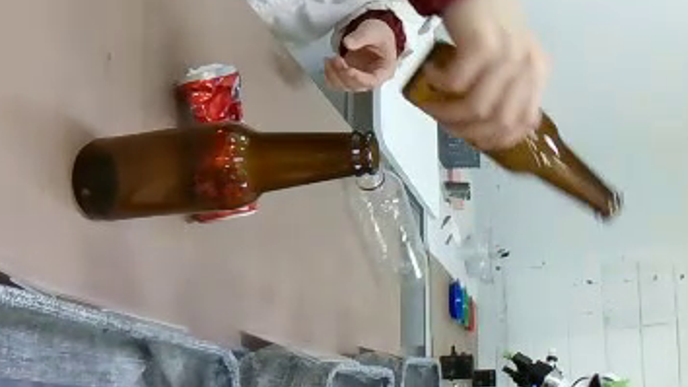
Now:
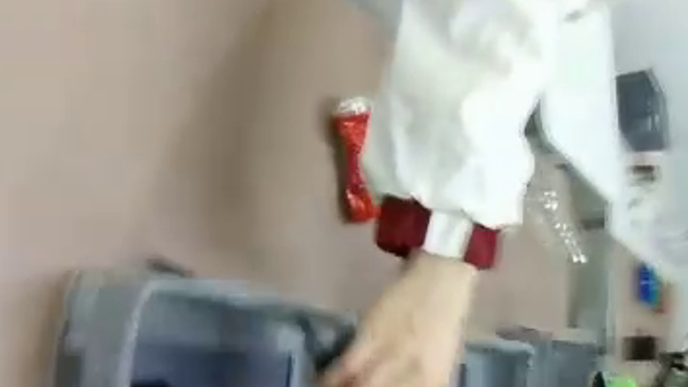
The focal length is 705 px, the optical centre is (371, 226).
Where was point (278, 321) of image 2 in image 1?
[113, 348]
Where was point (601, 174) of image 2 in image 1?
[424, 185]
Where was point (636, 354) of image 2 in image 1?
[455, 373]
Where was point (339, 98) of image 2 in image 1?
[187, 66]
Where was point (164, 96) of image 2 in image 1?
out of view
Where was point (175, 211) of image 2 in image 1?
out of view
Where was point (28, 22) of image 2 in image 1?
out of view
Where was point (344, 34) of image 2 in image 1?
out of view
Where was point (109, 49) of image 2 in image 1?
out of view
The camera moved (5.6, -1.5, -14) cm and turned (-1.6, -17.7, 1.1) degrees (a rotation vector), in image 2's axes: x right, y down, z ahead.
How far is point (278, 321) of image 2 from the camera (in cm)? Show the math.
Match in image 1: (113, 348)
Lens distortion: too large to triangulate
Depth: about 60.2 cm
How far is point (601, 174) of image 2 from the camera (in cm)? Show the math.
Match in image 1: (424, 185)
Lens distortion: too large to triangulate
Depth: about 164.4 cm
